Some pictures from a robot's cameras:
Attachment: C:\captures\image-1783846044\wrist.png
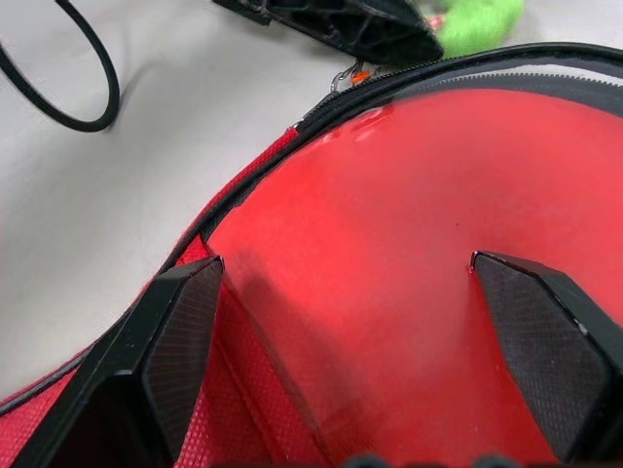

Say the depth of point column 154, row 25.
21.6 centimetres.
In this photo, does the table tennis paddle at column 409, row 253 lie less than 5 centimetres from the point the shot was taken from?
No.
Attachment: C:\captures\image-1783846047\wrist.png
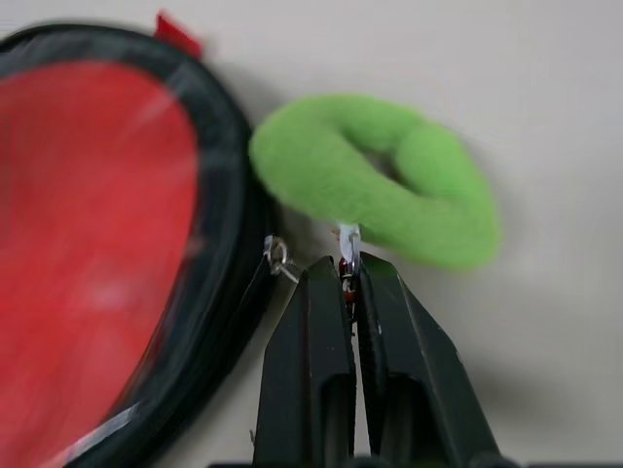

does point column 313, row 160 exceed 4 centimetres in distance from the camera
Yes.
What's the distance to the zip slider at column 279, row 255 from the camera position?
11.8 centimetres.
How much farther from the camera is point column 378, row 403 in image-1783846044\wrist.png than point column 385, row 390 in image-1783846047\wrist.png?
2.9 centimetres.
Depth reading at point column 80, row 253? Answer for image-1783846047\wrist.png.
13.7 centimetres.
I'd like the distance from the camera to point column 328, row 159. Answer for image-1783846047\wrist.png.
9.8 centimetres.
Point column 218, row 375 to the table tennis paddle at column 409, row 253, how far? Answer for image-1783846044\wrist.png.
6.1 centimetres.
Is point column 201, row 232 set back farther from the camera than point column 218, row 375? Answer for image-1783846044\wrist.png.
Yes.
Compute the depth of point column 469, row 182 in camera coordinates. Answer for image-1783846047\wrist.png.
11.3 centimetres.
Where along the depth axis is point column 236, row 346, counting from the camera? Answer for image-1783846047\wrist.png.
11.7 centimetres.
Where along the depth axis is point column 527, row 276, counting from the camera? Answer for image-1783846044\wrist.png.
7.8 centimetres.
